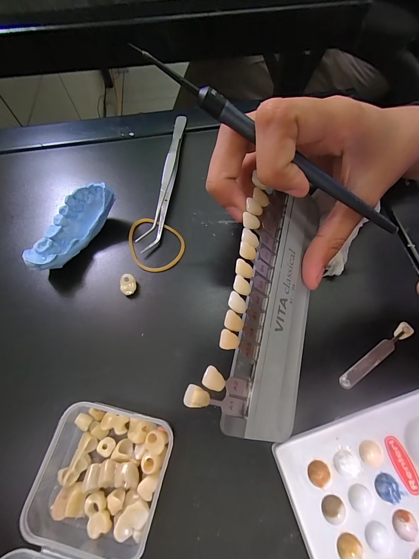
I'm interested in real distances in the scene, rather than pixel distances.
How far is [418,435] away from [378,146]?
14.7 centimetres

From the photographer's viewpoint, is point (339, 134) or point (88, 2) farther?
point (88, 2)

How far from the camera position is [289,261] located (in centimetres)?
14.9

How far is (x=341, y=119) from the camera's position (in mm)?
115

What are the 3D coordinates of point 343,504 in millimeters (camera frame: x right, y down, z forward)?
(60, 101, 115)

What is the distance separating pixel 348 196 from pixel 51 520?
21.4 centimetres

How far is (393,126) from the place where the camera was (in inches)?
5.59

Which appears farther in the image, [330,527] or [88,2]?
[88,2]

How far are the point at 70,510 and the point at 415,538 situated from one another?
15.1 cm

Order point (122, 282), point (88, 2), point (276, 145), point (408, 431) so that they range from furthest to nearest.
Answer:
point (88, 2) > point (122, 282) > point (408, 431) > point (276, 145)

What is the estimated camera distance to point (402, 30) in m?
0.39

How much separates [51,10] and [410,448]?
41.0cm

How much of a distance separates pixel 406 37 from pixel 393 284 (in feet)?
1.46

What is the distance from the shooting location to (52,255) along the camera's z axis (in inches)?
6.40

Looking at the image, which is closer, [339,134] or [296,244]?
[339,134]

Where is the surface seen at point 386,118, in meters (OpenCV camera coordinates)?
(0.096, -0.087, 0.139)

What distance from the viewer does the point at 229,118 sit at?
0.371ft

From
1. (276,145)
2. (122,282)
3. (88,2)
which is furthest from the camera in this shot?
(88,2)

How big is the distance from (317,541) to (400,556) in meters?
0.03

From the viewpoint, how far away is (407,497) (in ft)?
0.38

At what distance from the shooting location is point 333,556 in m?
0.11

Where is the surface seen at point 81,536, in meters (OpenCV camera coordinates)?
(-0.058, 0.116, 0.116)

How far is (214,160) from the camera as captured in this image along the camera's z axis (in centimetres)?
12.6
